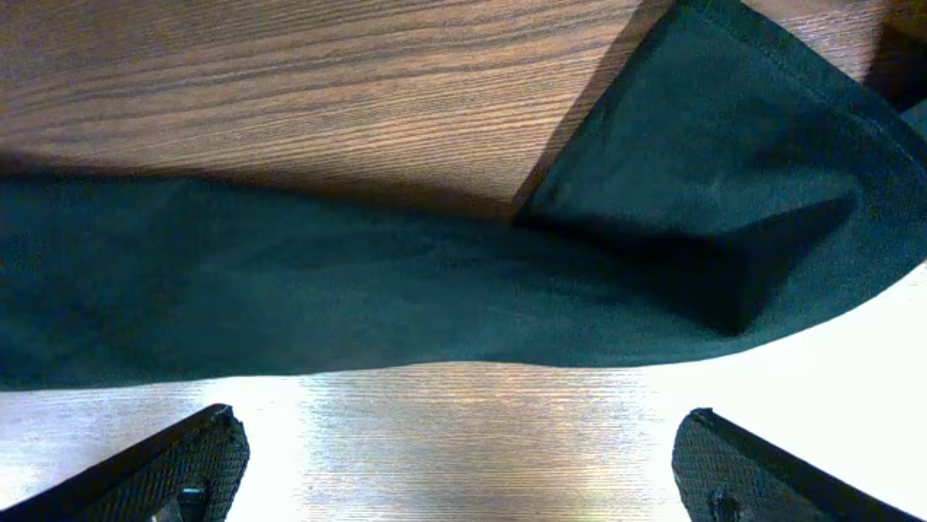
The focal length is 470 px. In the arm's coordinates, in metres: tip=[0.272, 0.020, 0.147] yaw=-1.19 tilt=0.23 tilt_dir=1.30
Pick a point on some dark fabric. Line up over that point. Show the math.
Dark fabric: pixel (722, 219)
Spot straight below the gripper: (511, 260)
Gap right in the picture ≈ 0.085 m
Gap up in the picture ≈ 0.022 m
Picture right, in the arm's axes = (cos(yaw), sin(yaw)) = (cos(-1.19), sin(-1.19)) = (0.372, -0.928)
Picture up, in the arm's axes = (-sin(yaw), cos(yaw)) = (0.928, 0.372)
Move = gap right × picture right + gap up × picture up = 0.085 × (0.372, -0.928) + 0.022 × (0.928, 0.372) = (0.052, -0.071) m
Goal = tip + move = (0.272, 0.020) + (0.052, -0.071) = (0.324, -0.051) m
Length of the move = √(0.052² + (-0.071)²) = 0.088 m
Lined up already (within 0.02 m)? 0.088 ≥ 0.02, so no
